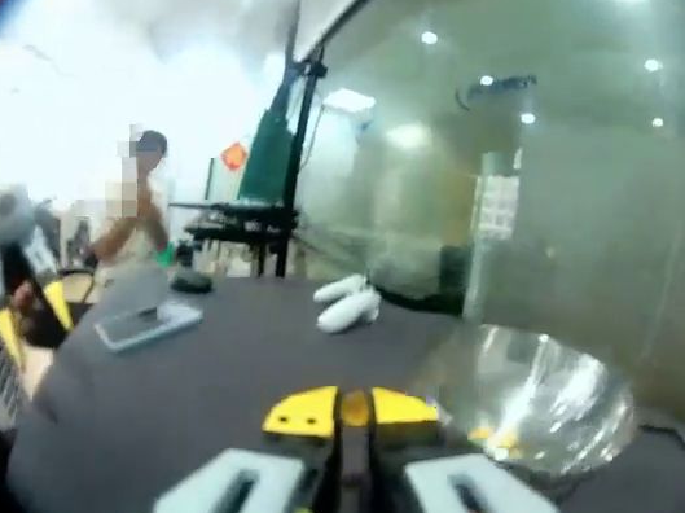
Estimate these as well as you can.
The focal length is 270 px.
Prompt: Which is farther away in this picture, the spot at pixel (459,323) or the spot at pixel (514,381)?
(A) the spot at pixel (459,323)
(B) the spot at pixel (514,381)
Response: A

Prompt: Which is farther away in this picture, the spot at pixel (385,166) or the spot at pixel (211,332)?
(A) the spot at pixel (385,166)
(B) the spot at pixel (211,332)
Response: A

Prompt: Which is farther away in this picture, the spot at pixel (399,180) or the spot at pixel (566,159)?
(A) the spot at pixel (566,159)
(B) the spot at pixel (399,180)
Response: B

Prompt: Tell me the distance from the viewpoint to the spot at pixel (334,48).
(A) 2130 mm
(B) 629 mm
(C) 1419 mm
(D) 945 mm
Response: C

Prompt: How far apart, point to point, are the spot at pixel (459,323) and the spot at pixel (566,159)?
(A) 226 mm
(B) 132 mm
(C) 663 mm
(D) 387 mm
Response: D

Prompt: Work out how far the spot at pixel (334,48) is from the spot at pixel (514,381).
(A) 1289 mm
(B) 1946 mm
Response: B

